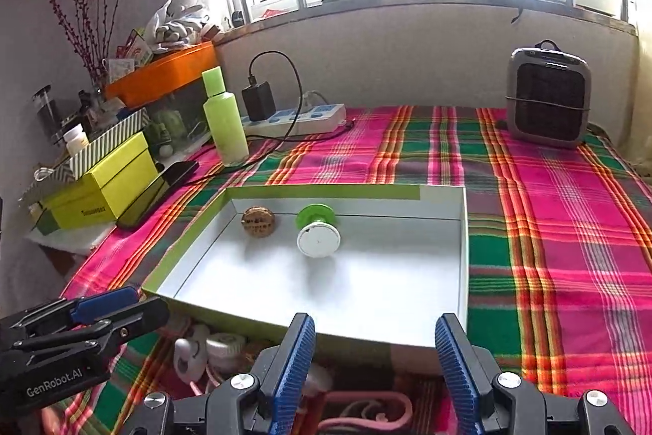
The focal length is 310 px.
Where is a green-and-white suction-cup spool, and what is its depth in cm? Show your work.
Position in the image: (319, 239)
Opposite edges: (317, 203), (319, 257)
Size in the image = sqrt((319 - 317)^2 + (257 - 203)^2) = 54 px
Actual size ≈ 4.5 cm
Distance = focal length * actual size / size in the image = 310 * 4.5 / 54 = 25.8 cm
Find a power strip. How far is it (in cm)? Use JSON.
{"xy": [322, 119], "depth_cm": 45.0}
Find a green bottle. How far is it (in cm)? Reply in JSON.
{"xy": [222, 112], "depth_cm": 37.3}
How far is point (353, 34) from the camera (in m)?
0.518
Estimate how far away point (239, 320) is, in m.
0.173
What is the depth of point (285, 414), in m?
0.074
